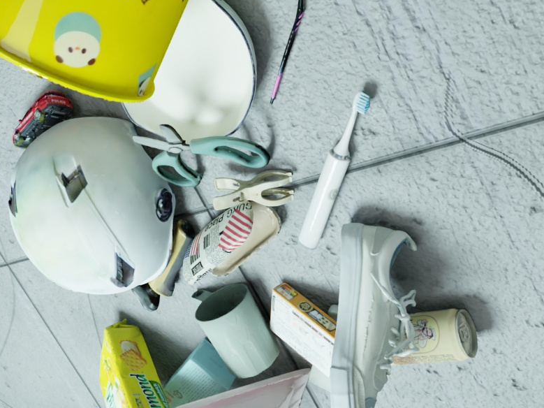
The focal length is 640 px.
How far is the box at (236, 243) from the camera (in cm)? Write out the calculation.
Edges: (184, 281), (270, 207)
True size ≈ 14.7 cm
Apparent size = √((270 − 184)² + (281 − 207)²) = 113 px
Depth = focal length × true size / apparent size = 640 × 14.7 / 113 = 83.3 cm
